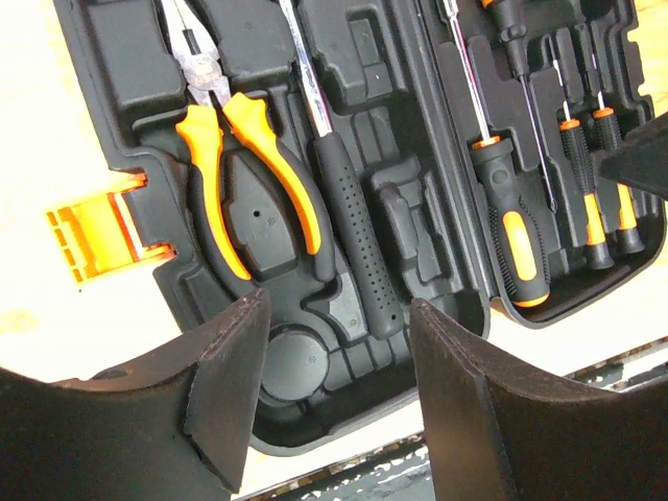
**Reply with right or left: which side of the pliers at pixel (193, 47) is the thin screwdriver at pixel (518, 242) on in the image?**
right

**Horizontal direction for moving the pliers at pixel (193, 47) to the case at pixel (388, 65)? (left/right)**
right

